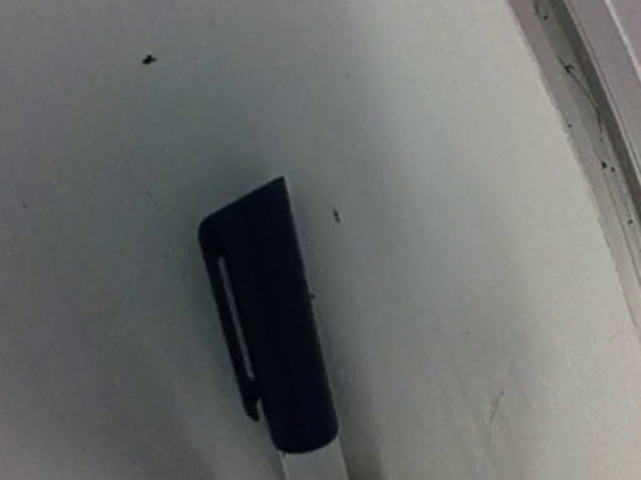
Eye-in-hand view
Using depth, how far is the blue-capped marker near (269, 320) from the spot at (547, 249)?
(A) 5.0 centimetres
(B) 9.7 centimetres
A
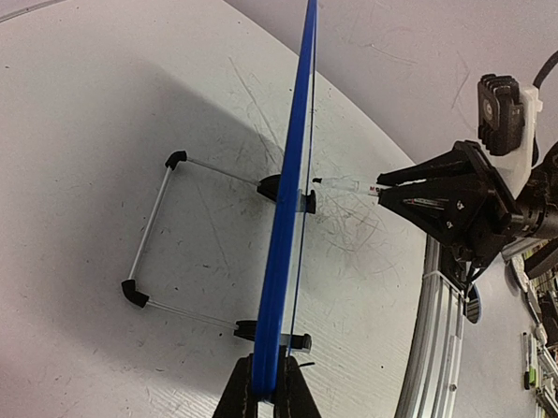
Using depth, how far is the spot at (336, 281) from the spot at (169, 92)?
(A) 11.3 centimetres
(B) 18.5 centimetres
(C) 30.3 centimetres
C
